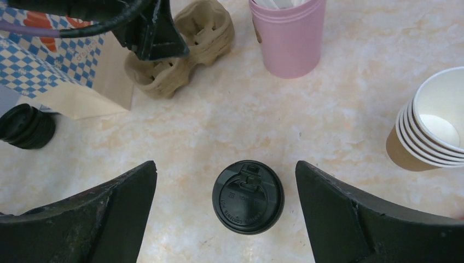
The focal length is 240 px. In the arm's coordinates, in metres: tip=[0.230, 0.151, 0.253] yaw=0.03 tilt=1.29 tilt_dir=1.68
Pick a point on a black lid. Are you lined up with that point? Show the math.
Black lid: at (248, 189)
Where the gripper would land if it went straight down: (261, 198)
Error right in the image ≈ -0.016 m
Error up in the image ≈ 0.011 m
Image right, in the arm's axes = (cos(yaw), sin(yaw)) = (cos(0.03), sin(0.03)) = (1.000, 0.030)
Image up, in the arm's axes = (-sin(yaw), cos(yaw)) = (-0.030, 1.000)
Move = error right × image right + error up × image up = -0.016 × (1.000, 0.030) + 0.011 × (-0.030, 1.000) = (-0.016, 0.011) m
Target = tip + move = (0.230, 0.151) + (-0.016, 0.011) = (0.214, 0.162) m
Length of the move = √((-0.016)² + 0.011²) = 0.019 m
Lined up (within 0.02 m)? 0.019 < 0.02, so yes
